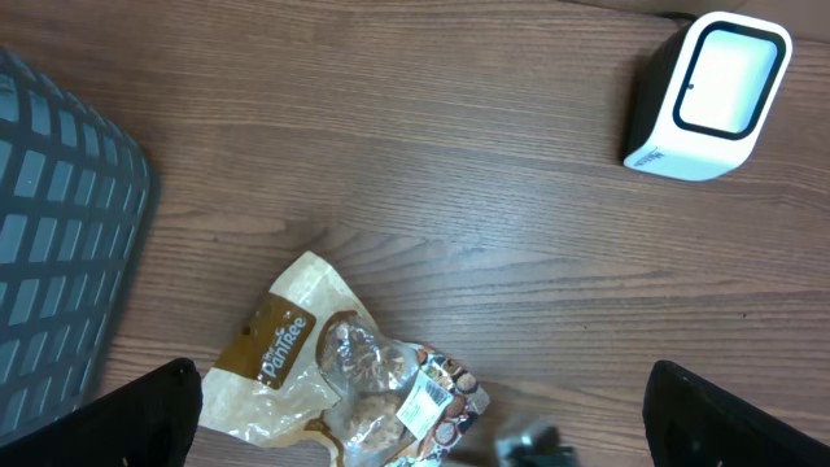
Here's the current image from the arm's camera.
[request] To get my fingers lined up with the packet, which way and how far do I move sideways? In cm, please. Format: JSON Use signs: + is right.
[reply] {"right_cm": -8.8}
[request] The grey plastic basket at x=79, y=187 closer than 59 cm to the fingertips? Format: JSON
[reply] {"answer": true}
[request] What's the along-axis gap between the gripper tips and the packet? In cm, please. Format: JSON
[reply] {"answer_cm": 19.4}
